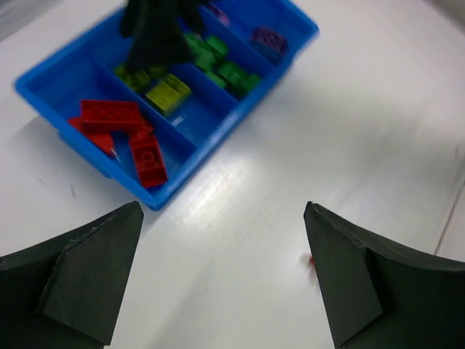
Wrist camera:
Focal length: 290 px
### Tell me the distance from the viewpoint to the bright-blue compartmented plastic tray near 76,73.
34.1 centimetres

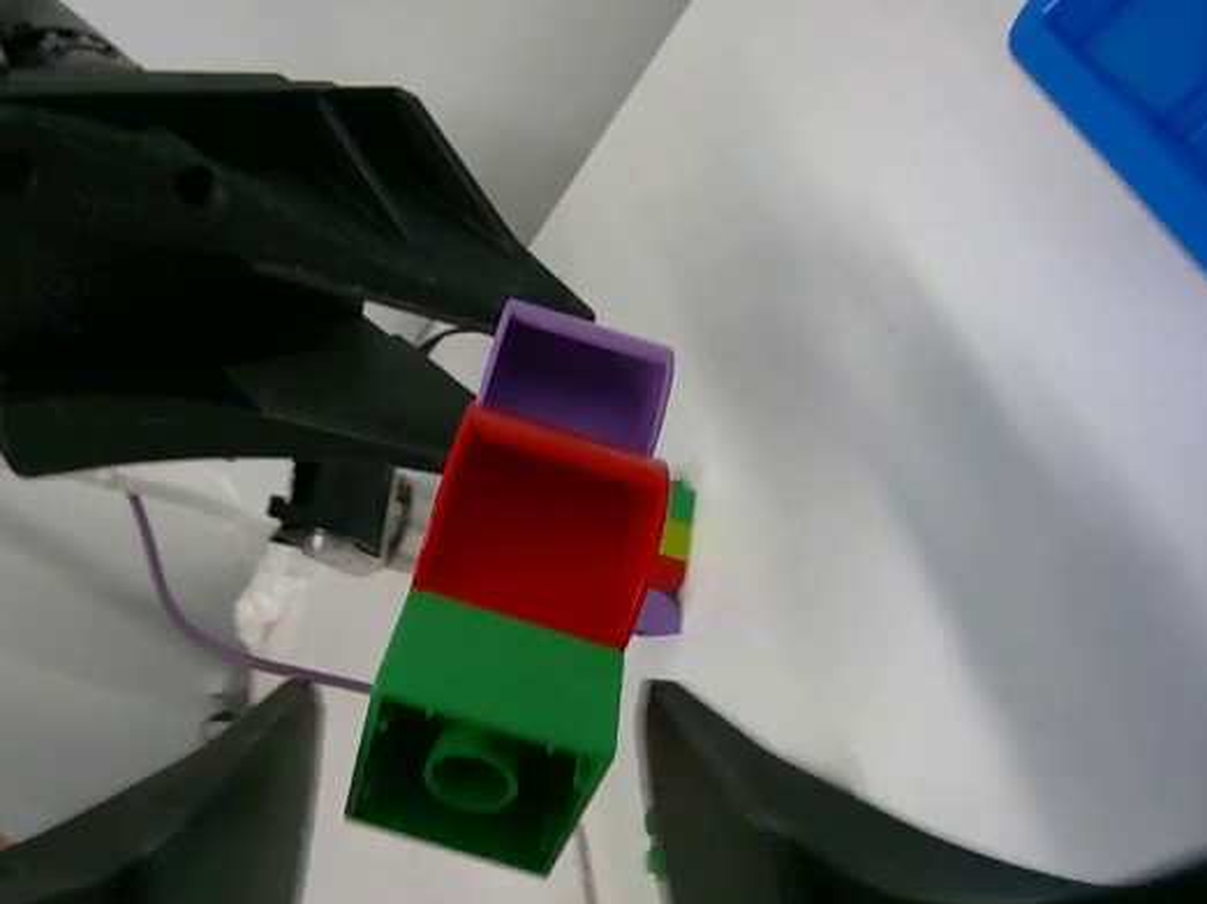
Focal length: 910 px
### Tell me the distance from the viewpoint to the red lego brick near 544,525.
13.1 centimetres

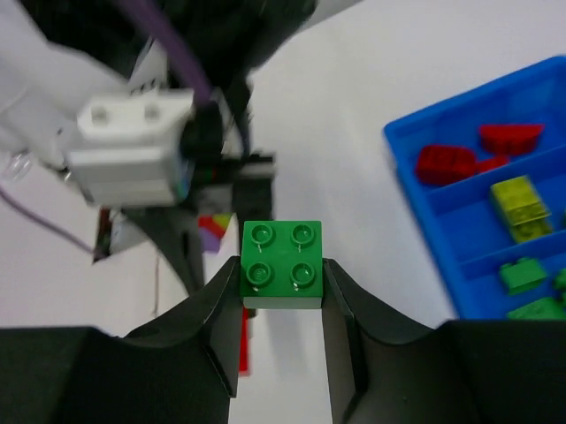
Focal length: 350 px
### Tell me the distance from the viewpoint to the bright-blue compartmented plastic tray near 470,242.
37.6 centimetres

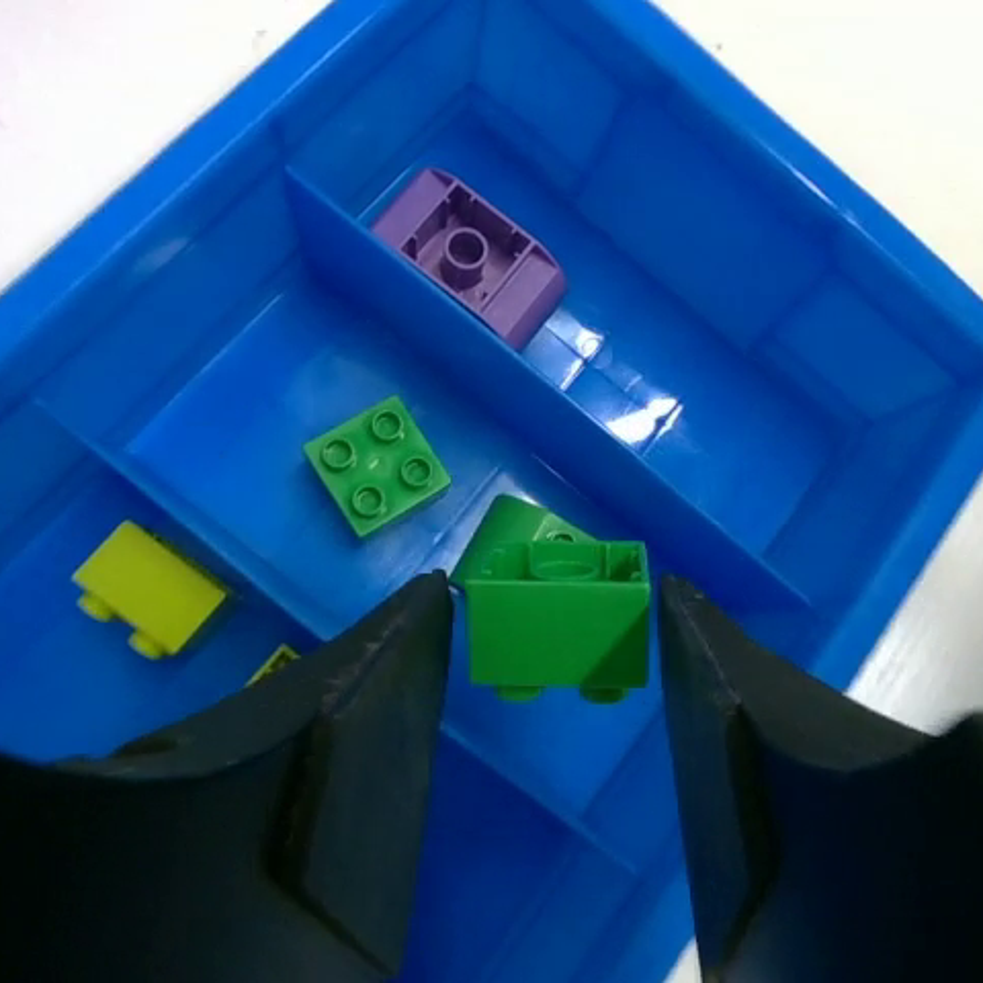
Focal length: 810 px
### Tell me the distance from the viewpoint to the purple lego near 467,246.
25.3 centimetres

